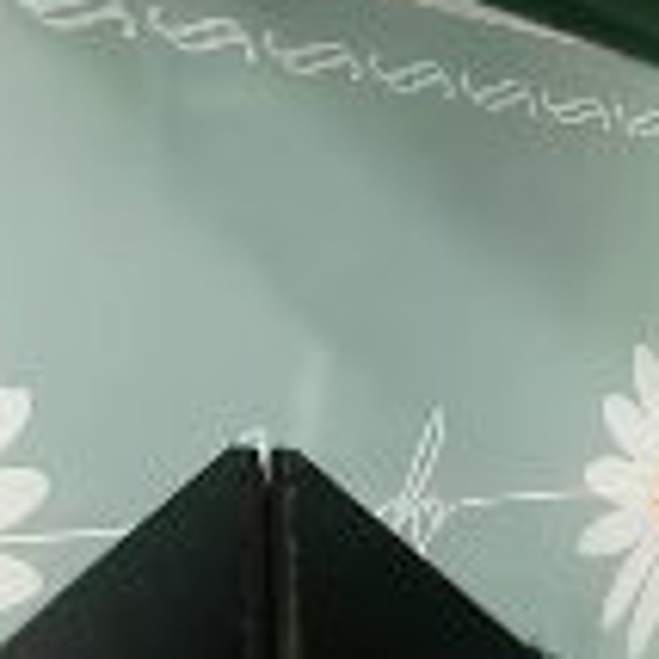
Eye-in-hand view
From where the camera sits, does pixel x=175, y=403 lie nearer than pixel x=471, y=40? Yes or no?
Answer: yes
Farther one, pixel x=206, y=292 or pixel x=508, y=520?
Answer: pixel x=508, y=520
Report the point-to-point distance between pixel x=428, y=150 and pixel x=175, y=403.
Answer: 10.0 cm
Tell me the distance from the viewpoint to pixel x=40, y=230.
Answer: 31.1 cm
